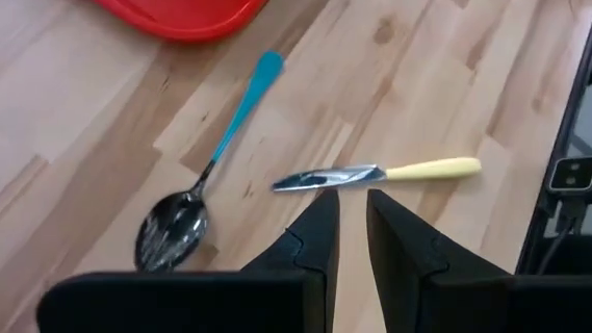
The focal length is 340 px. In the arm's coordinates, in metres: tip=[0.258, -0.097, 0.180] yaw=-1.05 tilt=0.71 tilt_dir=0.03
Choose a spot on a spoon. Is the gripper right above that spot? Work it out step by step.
Spoon: pixel (174, 225)
Where the gripper would land: (254, 227)
Error right in the image ≈ -0.059 m
Error up in the image ≈ 0.000 m
Image right, in the arm's axes = (cos(yaw), sin(yaw)) = (cos(-1.05), sin(-1.05)) = (0.498, -0.867)
Image up, in the arm's axes = (-sin(yaw), cos(yaw)) = (0.867, 0.498)
Move = error right · image right + error up · image up = -0.059 · (0.498, -0.867) + 0.000 · (0.867, 0.498) = (-0.029, 0.051) m
Target = tip + move = (0.258, -0.097) + (-0.029, 0.051) = (0.229, -0.046) m
Length of the move = √((-0.029)² + 0.051²) = 0.059 m
Lined up (within 0.02 m)? 0.059 ≥ 0.02, so no
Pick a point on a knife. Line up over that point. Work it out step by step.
Knife: pixel (461, 167)
Where the gripper would land: (254, 227)
Error right in the image ≈ 0.198 m
Error up in the image ≈ 0.059 m
Image right, in the arm's axes = (cos(yaw), sin(yaw)) = (cos(-1.05), sin(-1.05)) = (0.498, -0.867)
Image up, in the arm's axes = (-sin(yaw), cos(yaw)) = (0.867, 0.498)
Move = error right · image right + error up · image up = 0.198 · (0.498, -0.867) + 0.059 · (0.867, 0.498) = (0.150, -0.142) m
Target = tip + move = (0.258, -0.097) + (0.150, -0.142) = (0.408, -0.239) m
Length of the move = √(0.150² + (-0.142)²) = 0.207 m
Lined up before the move (within 0.02 m)? 0.207 ≥ 0.02, so no
